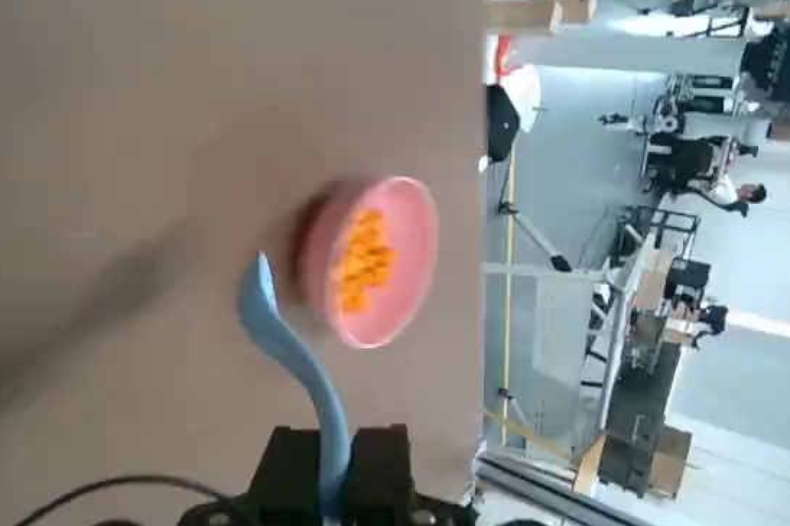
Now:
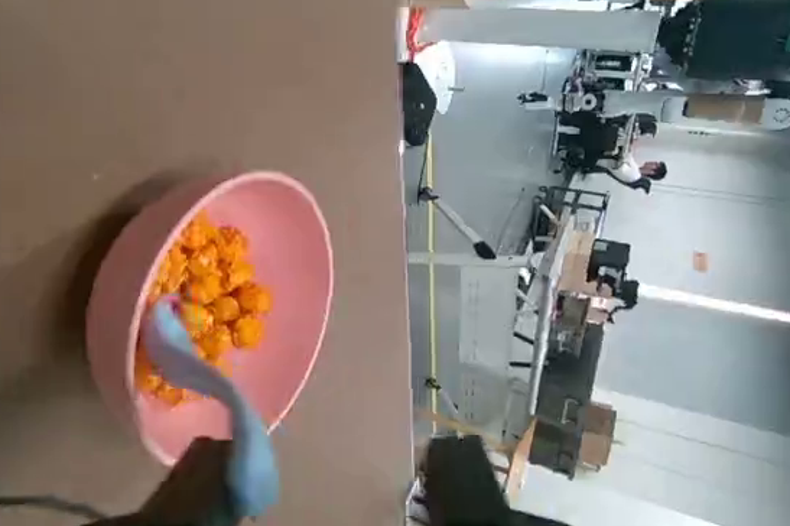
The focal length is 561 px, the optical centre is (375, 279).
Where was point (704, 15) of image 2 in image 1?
[788, 42]
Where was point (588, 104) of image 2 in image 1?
[669, 126]
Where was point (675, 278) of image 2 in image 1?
[774, 308]
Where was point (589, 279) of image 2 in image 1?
[666, 297]
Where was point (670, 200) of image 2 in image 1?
[771, 224]
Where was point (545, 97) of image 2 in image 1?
[625, 119]
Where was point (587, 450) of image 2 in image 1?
[658, 470]
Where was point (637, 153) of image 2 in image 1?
[735, 175]
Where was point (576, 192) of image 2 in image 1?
[665, 213]
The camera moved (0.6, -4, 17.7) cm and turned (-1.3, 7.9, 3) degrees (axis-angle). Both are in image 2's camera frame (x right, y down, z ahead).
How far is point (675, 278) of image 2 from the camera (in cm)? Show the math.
In image 1: (774, 308)
Lens distortion: small
Without the rotation = (774, 308) rotated by (1.3, -7.9, -3) degrees = (668, 276)
Disparity in x = 668 - 675 = -7 px, too small to triangulate
Estimated depth ~ 603.2 cm
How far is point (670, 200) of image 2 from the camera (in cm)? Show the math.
In image 1: (771, 224)
Lens distortion: small
Without the rotation = (771, 224) rotated by (1.3, -7.9, -3) degrees = (662, 199)
Disparity in x = 662 - 670 = -8 px, too small to triangulate
Estimated depth ~ 661.0 cm
